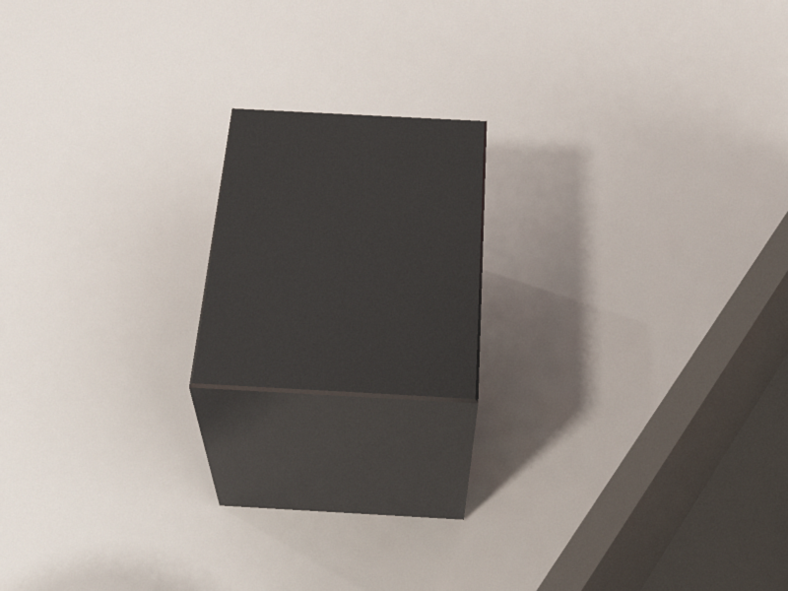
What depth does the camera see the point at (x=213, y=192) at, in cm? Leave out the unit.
47.3
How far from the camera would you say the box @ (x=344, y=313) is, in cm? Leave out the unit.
35.9
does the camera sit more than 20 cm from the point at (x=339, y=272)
yes
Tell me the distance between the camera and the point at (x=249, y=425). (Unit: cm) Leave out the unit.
36.4
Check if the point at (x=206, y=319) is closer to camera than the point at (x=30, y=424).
yes
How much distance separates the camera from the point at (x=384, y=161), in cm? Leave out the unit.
38.4
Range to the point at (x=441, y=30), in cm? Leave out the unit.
51.1
